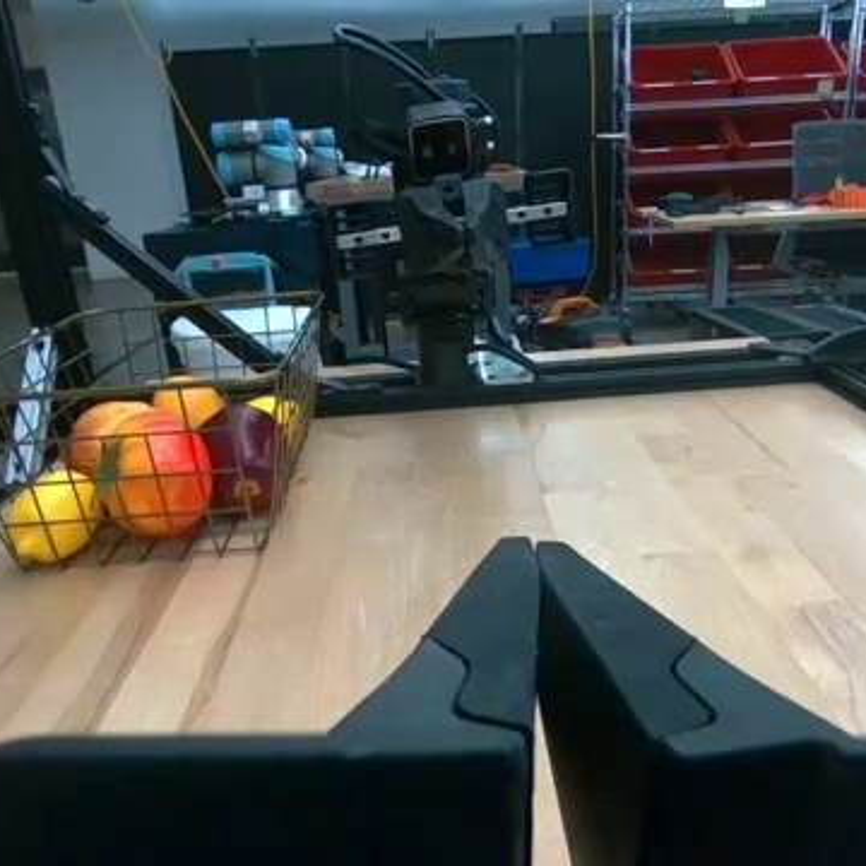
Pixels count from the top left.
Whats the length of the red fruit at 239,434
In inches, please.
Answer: ~3.0 in
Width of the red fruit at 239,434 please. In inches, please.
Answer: ~1.6 in
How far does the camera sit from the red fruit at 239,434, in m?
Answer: ~0.535 m
